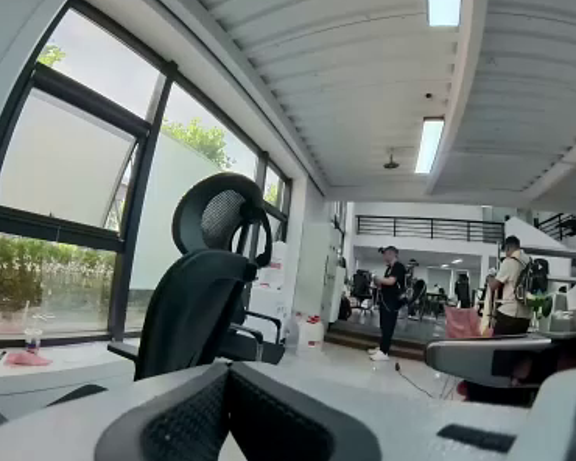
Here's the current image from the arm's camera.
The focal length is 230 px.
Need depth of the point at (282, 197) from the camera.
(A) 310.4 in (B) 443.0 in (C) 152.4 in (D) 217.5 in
(C)
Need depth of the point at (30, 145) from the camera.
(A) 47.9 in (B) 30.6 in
(B)
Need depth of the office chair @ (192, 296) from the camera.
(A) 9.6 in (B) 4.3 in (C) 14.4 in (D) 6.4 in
(A)
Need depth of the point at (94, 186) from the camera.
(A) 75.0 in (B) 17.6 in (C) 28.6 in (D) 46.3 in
(D)
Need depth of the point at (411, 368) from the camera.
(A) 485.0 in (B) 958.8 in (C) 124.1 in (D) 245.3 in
(C)
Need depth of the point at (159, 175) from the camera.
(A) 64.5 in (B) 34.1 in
(A)
